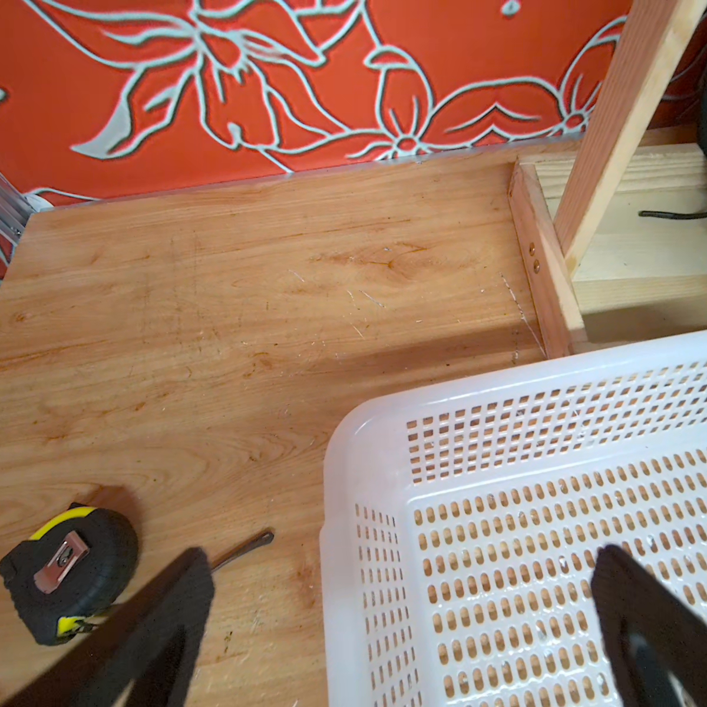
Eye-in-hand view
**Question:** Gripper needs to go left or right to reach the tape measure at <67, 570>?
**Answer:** Left.

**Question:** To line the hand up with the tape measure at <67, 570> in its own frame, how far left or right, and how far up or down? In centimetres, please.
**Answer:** Left 22.0 cm, then down 15.8 cm.

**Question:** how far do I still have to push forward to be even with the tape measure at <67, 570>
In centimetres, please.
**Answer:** 10.8 cm.

